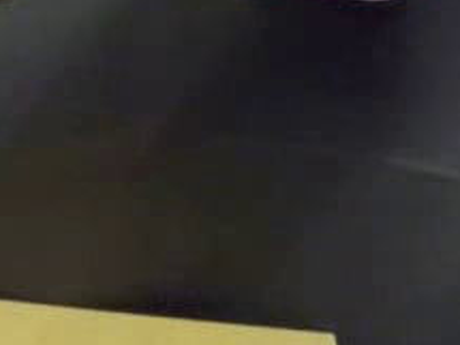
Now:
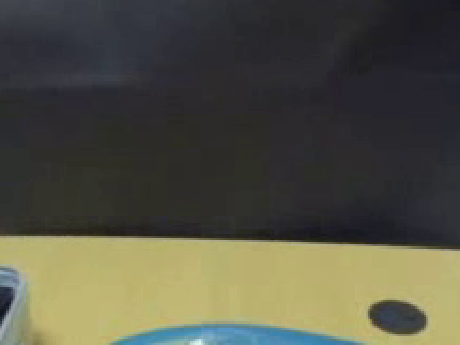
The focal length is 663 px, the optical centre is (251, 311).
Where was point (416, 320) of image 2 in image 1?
out of view
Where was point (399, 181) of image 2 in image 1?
[233, 256]
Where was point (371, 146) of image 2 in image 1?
[202, 219]
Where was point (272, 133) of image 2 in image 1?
[103, 204]
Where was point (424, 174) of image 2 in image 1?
[260, 249]
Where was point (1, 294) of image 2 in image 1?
out of view
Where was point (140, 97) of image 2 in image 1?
out of view
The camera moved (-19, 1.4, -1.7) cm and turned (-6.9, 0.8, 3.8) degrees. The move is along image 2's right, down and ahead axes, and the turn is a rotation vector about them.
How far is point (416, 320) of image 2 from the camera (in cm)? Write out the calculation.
Same point in image 1: out of view, so can't triangulate
Depth ≈ 60.9 cm
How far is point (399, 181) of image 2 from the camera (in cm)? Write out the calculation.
Same point in image 1: (233, 256)
Lens distortion: too large to triangulate
Depth ≈ 67.8 cm
